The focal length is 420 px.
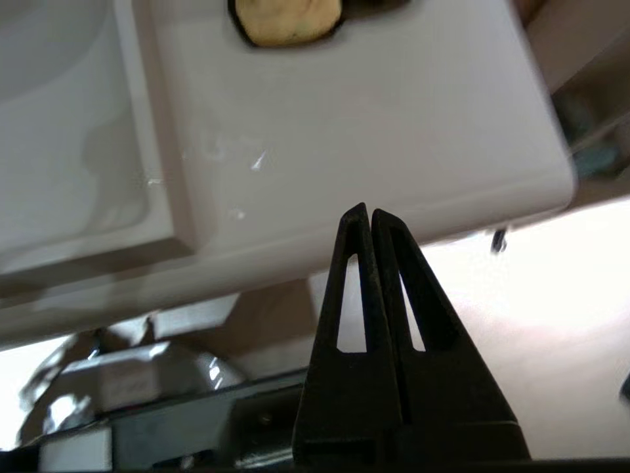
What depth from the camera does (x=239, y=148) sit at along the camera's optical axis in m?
0.408

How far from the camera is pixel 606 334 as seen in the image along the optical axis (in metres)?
1.256

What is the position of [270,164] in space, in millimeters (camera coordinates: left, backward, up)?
(42, -406, 68)

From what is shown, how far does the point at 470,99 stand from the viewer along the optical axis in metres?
0.427

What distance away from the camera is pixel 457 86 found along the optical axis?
1.409 feet

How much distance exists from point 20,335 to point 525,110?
0.526 meters

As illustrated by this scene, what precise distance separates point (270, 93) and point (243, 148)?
6.2 centimetres

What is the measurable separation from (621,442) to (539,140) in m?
1.228

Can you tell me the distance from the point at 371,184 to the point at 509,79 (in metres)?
0.193

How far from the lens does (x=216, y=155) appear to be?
406 millimetres

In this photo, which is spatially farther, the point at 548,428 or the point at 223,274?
the point at 548,428

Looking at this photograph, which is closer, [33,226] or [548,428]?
[33,226]

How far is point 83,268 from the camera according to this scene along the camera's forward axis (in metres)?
0.354

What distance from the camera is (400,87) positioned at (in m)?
0.426

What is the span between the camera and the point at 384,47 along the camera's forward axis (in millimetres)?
435

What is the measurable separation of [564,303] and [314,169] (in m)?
1.215

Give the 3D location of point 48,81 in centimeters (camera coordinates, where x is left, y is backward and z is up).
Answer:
(27.5, -45.4, 16.1)

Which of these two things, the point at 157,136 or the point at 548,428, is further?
the point at 548,428

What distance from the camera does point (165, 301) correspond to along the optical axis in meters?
0.387

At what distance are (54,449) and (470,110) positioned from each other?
0.485 metres

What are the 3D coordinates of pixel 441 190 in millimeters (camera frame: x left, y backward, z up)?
(-124, -406, 45)
